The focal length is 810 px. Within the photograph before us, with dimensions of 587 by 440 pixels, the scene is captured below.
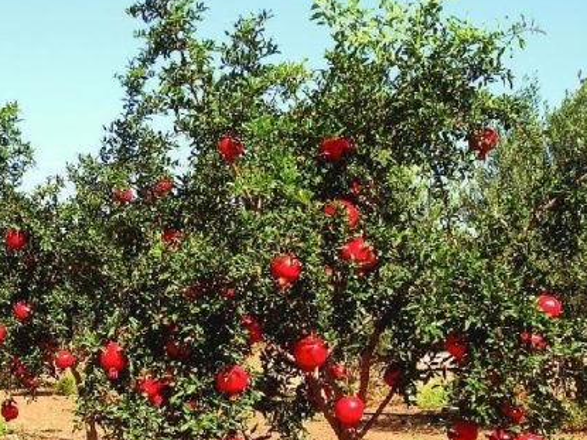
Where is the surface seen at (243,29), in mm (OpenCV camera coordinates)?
(-484, -1852, 7971)

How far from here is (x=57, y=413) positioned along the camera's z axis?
20830 millimetres

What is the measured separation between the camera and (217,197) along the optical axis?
7782mm

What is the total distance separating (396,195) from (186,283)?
6.08ft

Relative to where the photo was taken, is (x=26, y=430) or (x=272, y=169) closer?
(x=272, y=169)

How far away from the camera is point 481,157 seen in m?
7.21

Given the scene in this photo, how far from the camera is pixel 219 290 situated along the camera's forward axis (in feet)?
21.5

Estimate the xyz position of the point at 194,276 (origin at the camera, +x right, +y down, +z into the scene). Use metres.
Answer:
(-0.79, 0.45, 6.45)

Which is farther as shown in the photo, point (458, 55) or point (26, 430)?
point (26, 430)

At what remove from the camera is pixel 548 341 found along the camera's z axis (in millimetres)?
6350

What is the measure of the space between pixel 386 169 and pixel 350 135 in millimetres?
417

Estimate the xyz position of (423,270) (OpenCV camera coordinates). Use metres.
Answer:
(0.98, 0.39, 6.18)

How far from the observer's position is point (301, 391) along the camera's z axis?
800 centimetres

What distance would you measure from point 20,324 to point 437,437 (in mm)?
9134

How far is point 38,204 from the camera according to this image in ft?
33.9

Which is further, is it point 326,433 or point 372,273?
point 326,433

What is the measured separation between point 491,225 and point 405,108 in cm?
120

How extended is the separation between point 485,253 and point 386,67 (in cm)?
176

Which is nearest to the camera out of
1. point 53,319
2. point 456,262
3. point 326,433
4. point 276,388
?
point 456,262

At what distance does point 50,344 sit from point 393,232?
6.75 meters

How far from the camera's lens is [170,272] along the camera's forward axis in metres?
6.64

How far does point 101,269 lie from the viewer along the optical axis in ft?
32.9

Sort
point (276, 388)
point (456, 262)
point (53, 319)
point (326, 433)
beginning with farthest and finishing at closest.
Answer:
point (326, 433), point (53, 319), point (276, 388), point (456, 262)
